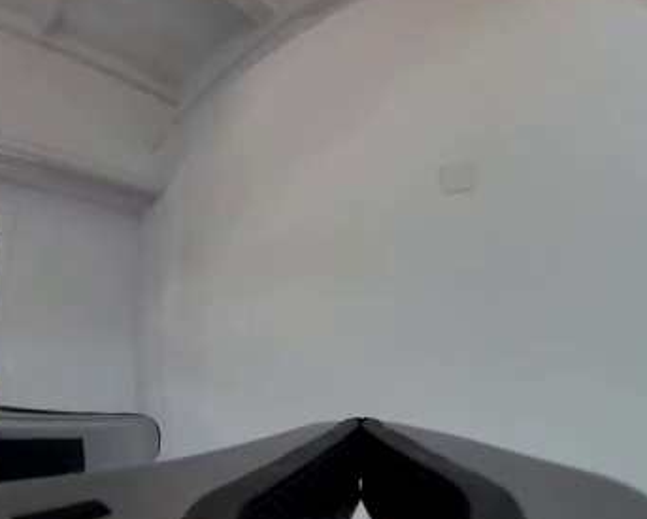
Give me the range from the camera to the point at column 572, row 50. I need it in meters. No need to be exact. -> 0.55 m.
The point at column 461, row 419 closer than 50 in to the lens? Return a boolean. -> True
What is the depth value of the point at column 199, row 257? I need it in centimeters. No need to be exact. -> 144 cm.
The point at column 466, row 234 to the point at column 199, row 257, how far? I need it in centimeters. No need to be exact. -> 127 cm.
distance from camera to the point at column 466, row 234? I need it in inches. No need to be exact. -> 27 in.
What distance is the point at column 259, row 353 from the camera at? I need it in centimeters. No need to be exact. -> 108 cm.
